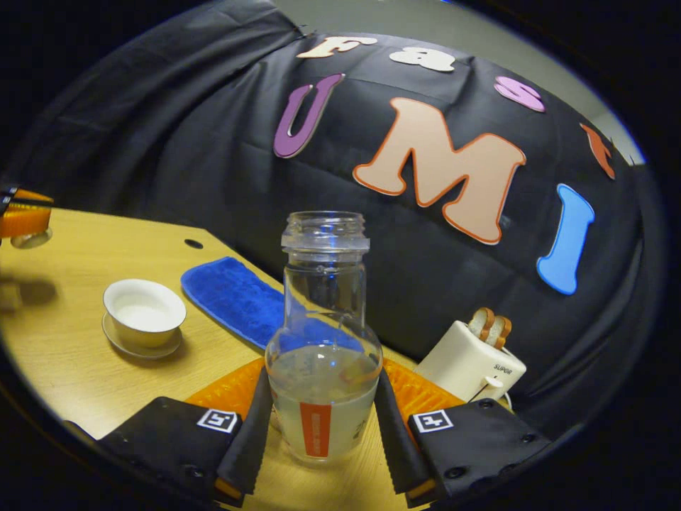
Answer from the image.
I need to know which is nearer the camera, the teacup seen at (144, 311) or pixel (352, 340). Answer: pixel (352, 340)
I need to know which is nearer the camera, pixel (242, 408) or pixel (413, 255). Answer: pixel (242, 408)
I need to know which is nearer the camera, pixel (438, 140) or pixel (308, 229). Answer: pixel (308, 229)
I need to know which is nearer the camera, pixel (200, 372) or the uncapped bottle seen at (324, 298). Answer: the uncapped bottle seen at (324, 298)
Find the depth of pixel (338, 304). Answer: 9.5 cm
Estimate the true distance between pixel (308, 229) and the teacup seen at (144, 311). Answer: 21.6 cm
